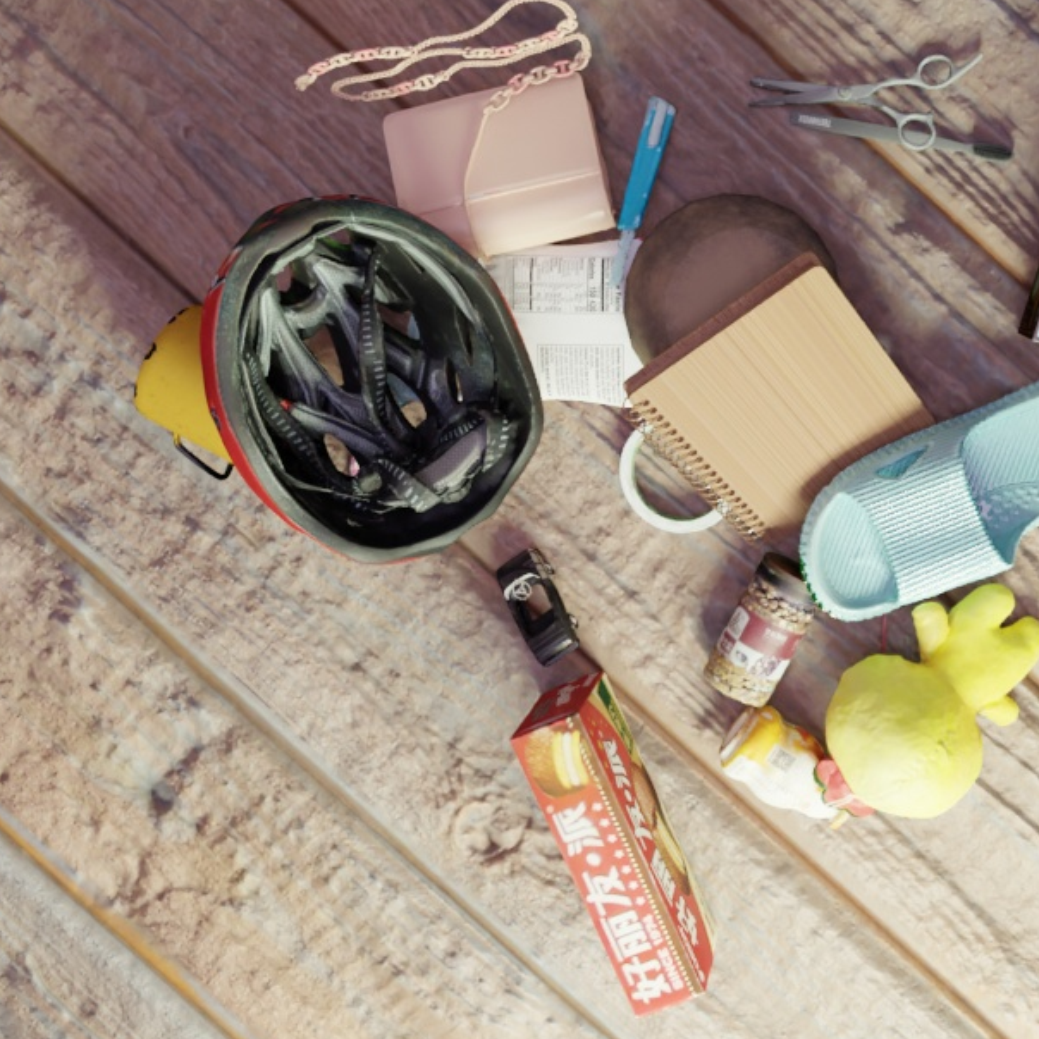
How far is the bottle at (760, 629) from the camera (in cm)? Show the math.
Opposite edges: (796, 563), (724, 695)
Physical size parallel to the image plane ~ 11.5 cm
Apparent size = sqrt((796 - 724)**2 + (695 - 563)**2) = 150 px
Focal length ~ 1580 px
Depth = focal length * physical size / apparent size = 1580 * 11.5 / 150 = 121.1 cm
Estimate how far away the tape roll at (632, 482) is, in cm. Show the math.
Opposite edges: (627, 438), (711, 527)
Physical size parallel to the image plane ~ 9.4 cm
Apparent size = sqrt((711 - 627)**2 + (527 - 438)**2) = 122 px
Depth = focal length * physical size / apparent size = 1580 * 9.4 / 122 = 121.7 cm
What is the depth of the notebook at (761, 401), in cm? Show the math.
Opposite edges: (689, 482), (866, 323)
Physical size parallel to the image plane ~ 16.9 cm
Apparent size = sqrt((866 - 689)**2 + (482 - 323)**2) = 238 px
Depth = focal length * physical size / apparent size = 1580 * 16.9 / 238 = 112.2 cm
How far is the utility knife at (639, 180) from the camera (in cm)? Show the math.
Opposite edges: (664, 99), (614, 285)
Physical size parallel to the image plane ~ 14.2 cm
Apparent size = sqrt((664 - 614)**2 + (285 - 99)**2) = 193 px
Depth = focal length * physical size / apparent size = 1580 * 14.2 / 193 = 116.2 cm
